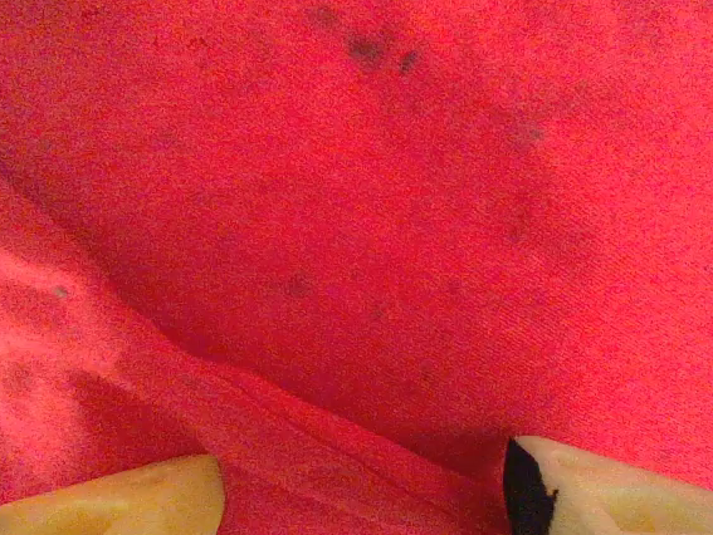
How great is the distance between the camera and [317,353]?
0.09 meters

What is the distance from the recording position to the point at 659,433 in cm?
9.2

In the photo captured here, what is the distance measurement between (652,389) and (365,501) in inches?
2.25

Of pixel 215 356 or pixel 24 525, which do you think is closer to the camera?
pixel 24 525

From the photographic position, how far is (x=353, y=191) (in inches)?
3.18

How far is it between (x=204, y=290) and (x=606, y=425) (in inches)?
3.05

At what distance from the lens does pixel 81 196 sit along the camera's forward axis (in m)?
0.08

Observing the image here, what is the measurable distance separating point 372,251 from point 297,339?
0.02m

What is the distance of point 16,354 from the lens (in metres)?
0.08

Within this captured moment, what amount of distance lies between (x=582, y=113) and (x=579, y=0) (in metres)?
0.02

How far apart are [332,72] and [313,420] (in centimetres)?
6.0

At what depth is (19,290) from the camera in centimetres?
8.0

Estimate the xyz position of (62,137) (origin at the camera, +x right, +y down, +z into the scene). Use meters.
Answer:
(-0.046, -0.020, 0.076)

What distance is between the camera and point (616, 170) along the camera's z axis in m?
0.08

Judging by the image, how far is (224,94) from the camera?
0.08m

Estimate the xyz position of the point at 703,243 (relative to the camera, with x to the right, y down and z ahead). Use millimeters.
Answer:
(60, -4, 85)

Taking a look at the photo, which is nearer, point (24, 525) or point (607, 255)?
point (24, 525)

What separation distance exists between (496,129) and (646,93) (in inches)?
0.97

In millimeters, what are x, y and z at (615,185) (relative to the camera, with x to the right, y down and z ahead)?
(43, -14, 82)

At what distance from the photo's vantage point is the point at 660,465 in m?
0.09
